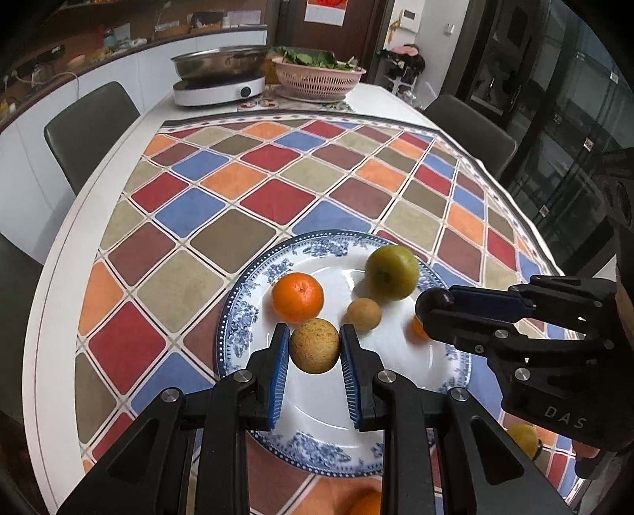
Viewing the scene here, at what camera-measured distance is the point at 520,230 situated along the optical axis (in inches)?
13.66

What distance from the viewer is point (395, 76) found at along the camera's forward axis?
1.422 metres

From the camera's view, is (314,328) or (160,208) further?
(160,208)

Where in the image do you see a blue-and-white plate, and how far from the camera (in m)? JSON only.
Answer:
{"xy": [238, 317], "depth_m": 0.181}

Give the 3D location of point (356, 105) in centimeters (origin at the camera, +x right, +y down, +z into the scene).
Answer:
(11.9, -45.7, 56.2)

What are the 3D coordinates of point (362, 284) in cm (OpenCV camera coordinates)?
(4.5, 1.4, 22.2)

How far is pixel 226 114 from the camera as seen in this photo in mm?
430

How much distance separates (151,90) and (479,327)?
1.983m

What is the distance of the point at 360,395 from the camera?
2.81 inches

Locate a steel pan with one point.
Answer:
(219,65)

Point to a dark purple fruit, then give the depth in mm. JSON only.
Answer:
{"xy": [434, 301], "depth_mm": 128}

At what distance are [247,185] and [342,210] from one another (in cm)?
12.3

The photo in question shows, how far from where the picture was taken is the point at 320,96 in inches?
19.35

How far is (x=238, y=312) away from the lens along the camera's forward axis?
183mm

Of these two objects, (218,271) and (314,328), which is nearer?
(314,328)

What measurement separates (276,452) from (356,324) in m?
0.115

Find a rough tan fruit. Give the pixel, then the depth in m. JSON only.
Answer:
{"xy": [315, 347], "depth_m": 0.102}

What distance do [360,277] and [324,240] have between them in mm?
50

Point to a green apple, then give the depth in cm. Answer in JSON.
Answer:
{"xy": [392, 271], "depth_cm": 18.9}

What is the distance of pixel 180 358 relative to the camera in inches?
6.50

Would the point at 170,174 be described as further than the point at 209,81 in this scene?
No

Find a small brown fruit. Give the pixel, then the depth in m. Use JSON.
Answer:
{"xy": [363, 314], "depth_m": 0.185}

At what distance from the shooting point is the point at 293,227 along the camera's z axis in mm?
258
